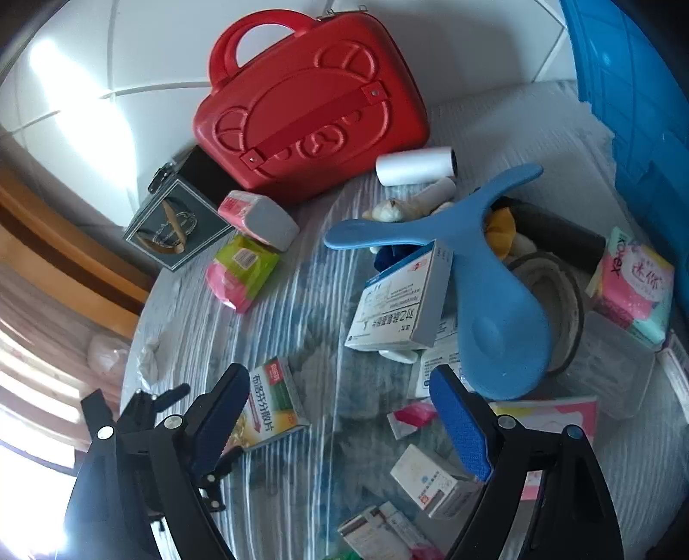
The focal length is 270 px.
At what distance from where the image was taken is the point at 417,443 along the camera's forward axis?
18.8 cm

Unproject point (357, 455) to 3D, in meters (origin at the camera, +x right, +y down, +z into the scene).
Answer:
(0.017, 0.145, 0.206)

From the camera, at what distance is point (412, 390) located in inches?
8.31

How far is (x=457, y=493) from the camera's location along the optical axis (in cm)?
11.4

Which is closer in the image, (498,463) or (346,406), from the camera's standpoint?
(498,463)

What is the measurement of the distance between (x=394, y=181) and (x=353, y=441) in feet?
0.973

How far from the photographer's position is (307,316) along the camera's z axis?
30.7 centimetres

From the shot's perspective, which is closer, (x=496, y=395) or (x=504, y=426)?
(x=504, y=426)

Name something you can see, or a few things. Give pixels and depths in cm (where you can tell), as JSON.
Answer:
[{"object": "blue plastic paddle", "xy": [485, 298], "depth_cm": 13.8}, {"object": "red bear-embossed case", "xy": [315, 116], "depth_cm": 27.2}, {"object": "dark box", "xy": [175, 223], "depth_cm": 44.8}, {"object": "white-and-blue medicine box", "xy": [400, 302], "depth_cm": 17.1}, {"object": "blue basket", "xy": [637, 129]}]

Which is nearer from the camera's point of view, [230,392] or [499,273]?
[230,392]

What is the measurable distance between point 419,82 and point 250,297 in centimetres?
46.8

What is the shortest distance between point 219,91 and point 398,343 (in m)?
0.353

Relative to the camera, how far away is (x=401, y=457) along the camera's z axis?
0.171 metres

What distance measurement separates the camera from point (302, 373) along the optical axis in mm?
275

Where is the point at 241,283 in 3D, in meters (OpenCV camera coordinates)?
(-0.134, -0.014, 0.348)

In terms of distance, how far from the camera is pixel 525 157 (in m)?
0.245

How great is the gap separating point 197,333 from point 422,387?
0.382 m

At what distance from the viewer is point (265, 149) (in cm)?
30.6
